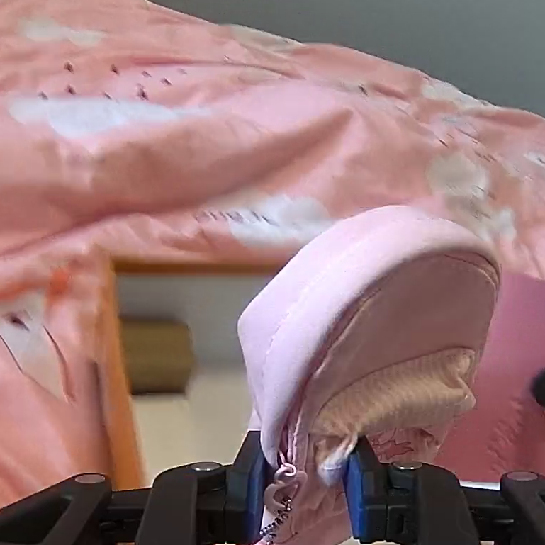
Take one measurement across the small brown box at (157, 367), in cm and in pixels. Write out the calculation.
Actual size ≈ 5.5 cm
Endpoints: (156, 318), (159, 395)
Apparent size = √((159 - 156)² + (395 - 318)²) = 77 px
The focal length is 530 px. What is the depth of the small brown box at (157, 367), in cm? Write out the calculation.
Depth = focal length × actual size / apparent size = 530 × 5.5 / 77 = 37.9 cm
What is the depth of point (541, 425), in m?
0.231
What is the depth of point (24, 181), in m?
0.396
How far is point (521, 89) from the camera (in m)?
2.084
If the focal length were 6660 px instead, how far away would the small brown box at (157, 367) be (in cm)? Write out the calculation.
Depth = focal length × actual size / apparent size = 6660 × 5.5 / 77 = 475.7 cm
